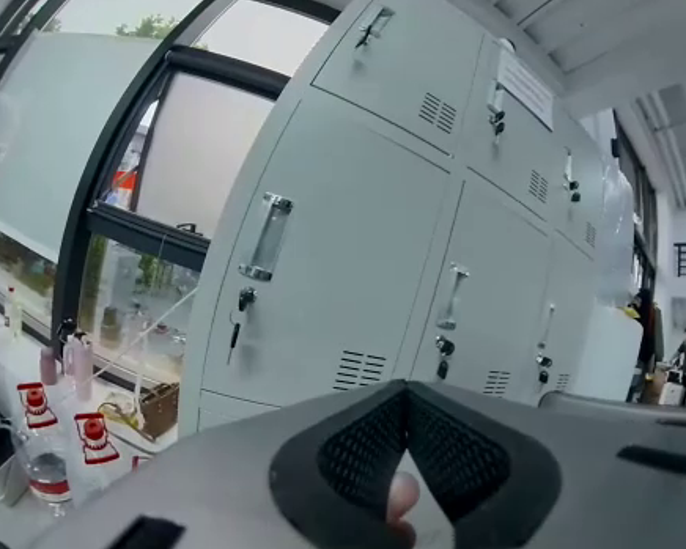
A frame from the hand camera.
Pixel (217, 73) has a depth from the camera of 934 mm.
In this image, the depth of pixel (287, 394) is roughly 320 mm.
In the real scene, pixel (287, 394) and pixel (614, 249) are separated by 1139 mm, point to point.
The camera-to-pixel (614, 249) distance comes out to 530 mm.
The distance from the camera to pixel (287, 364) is 319 mm.
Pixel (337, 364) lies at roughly 331 mm from the camera.
